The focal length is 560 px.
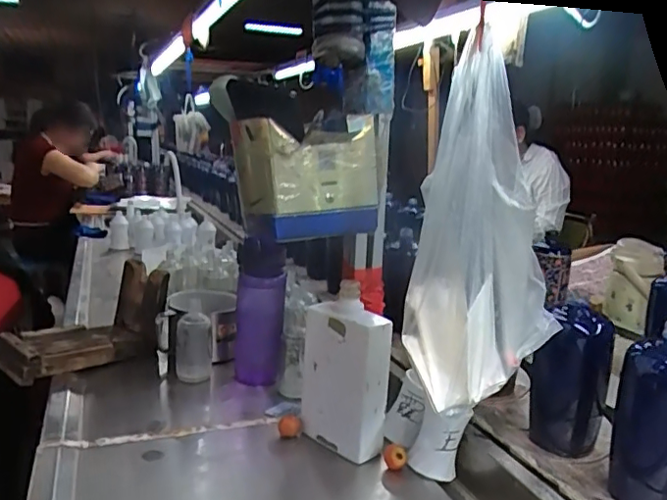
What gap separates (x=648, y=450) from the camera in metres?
0.568

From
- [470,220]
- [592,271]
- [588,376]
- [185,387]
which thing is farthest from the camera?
[592,271]

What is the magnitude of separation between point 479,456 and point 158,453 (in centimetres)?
37.9

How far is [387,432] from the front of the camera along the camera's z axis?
0.702m

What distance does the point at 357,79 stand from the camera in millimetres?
699

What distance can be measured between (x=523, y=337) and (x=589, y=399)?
6.52 inches

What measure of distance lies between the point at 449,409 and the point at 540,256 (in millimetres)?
671

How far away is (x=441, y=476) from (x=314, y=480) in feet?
0.489

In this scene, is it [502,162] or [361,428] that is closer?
[502,162]

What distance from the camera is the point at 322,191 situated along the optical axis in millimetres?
647

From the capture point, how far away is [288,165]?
62.3cm

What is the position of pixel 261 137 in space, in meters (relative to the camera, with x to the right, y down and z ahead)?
(-0.082, -0.128, 0.634)

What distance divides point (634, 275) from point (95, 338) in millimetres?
1027

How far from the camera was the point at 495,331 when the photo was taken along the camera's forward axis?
1.826ft

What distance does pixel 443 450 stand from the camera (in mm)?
648

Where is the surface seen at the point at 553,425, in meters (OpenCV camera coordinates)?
(0.263, 0.209, 0.664)

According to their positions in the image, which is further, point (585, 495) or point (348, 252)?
point (348, 252)

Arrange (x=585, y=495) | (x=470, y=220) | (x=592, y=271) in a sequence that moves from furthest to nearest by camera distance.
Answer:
1. (x=592, y=271)
2. (x=585, y=495)
3. (x=470, y=220)

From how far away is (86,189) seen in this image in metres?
2.559

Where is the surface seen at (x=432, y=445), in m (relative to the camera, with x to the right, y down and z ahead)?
(0.115, 0.229, 0.651)

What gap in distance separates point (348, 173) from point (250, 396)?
14.84 inches

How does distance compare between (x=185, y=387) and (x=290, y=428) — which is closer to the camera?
(x=290, y=428)

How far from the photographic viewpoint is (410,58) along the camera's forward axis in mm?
2036
